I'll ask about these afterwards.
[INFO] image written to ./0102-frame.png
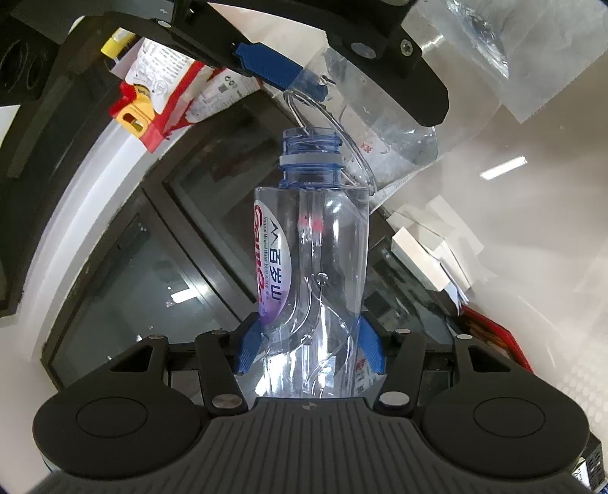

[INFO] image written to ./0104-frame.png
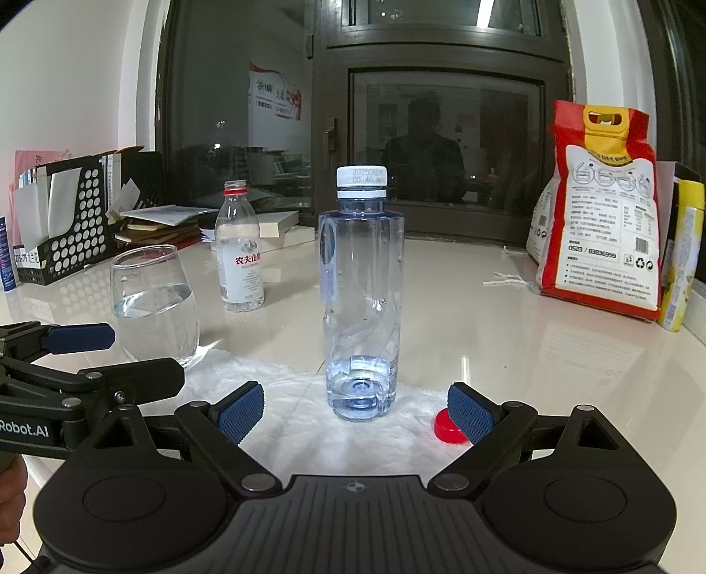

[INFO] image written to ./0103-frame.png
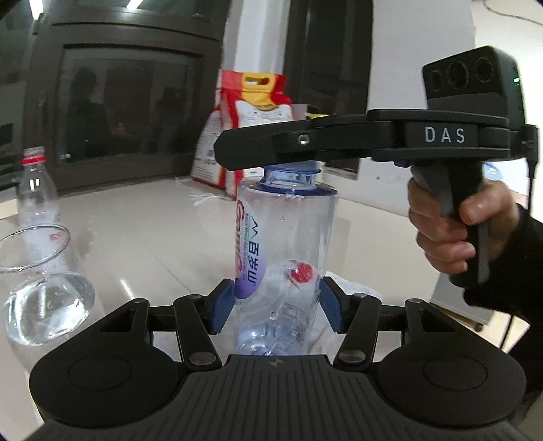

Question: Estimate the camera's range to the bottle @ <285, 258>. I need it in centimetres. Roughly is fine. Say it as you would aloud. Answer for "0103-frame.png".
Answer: twelve centimetres

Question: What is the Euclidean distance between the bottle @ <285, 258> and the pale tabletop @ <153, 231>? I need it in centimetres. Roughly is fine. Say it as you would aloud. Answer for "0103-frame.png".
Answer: thirty-nine centimetres

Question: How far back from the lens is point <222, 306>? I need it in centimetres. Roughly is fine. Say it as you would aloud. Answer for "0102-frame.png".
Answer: eighty-nine centimetres

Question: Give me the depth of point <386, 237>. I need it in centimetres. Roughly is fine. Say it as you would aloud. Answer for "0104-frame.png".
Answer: twenty centimetres

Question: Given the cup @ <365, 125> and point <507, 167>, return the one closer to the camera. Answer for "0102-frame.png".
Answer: the cup @ <365, 125>

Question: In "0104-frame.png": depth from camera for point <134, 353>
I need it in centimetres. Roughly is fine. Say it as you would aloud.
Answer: twenty-five centimetres

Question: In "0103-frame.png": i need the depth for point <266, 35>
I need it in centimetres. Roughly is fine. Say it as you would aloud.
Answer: eighty-two centimetres

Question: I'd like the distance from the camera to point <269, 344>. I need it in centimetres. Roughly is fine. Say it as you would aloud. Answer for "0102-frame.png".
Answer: thirteen centimetres

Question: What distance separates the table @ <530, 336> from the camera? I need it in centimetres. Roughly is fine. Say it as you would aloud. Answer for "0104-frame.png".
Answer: thirty-seven centimetres

